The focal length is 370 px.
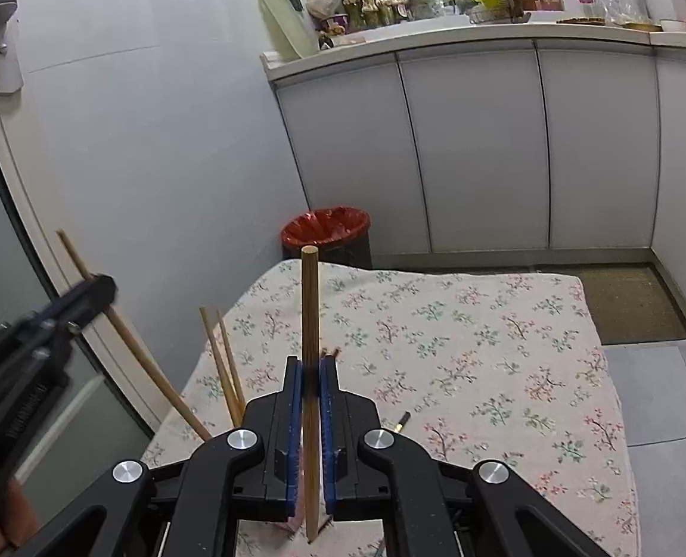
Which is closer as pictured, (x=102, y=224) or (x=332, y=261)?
(x=102, y=224)

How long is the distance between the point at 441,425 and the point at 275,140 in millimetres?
951

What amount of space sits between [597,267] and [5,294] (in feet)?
4.814

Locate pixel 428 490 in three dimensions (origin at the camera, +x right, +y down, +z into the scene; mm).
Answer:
(18, 43, 64)

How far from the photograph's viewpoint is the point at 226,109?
2.791ft

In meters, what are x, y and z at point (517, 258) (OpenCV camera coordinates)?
(0.579, -0.066, 1.119)

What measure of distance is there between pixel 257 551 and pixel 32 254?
1.396 feet

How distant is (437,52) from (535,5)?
76.0cm

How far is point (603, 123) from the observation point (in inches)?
31.21

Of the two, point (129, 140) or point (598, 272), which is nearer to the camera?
point (129, 140)

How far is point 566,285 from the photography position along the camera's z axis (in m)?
0.552

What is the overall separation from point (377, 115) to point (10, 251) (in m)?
0.978

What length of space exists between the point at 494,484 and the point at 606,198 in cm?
119.1

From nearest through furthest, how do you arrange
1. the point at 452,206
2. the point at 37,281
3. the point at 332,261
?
the point at 37,281, the point at 332,261, the point at 452,206

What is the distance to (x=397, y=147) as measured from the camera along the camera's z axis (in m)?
1.052

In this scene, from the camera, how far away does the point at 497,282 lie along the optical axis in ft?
1.983

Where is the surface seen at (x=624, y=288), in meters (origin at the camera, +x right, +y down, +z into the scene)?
(0.913, 0.030, 0.927)

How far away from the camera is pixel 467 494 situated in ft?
0.223

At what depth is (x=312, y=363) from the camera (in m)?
0.121

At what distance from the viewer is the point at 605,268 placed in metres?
1.026

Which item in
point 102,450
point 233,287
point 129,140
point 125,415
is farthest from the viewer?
point 233,287

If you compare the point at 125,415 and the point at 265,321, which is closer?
the point at 125,415

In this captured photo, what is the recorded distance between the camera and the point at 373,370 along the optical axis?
50.9 centimetres
